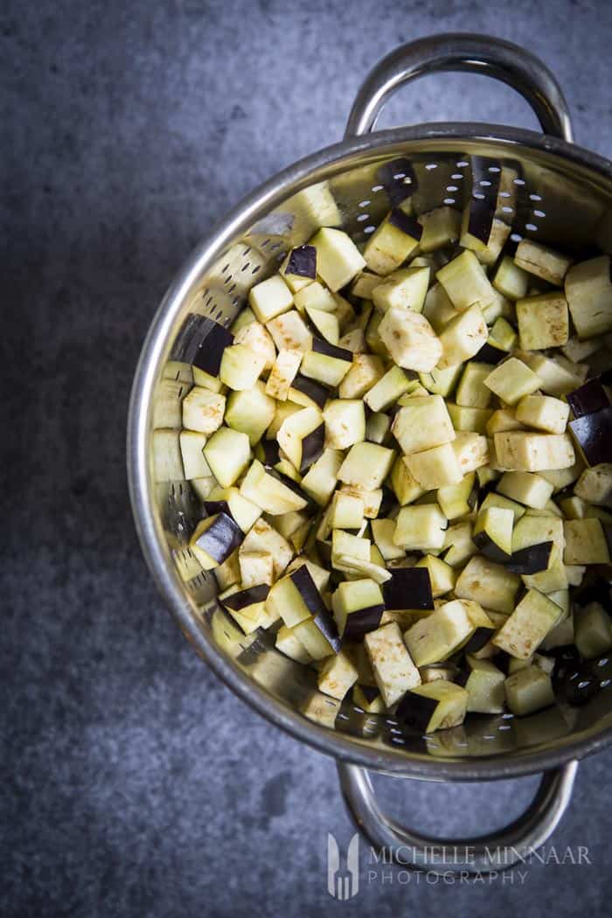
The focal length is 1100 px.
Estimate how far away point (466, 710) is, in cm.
45.3
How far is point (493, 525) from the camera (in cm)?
44.3
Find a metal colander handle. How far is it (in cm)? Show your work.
Pixel: (459, 849)
Edge pixels: (358, 827), (558, 824)
Apparent size = sqrt((558 - 358)^2 + (827 - 824)^2) = 200 px
Physical size ≈ 8.0 cm
Distance = focal length * physical size / apparent size = 1100 * 8.0 / 200 = 44.0 cm
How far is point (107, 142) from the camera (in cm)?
53.1
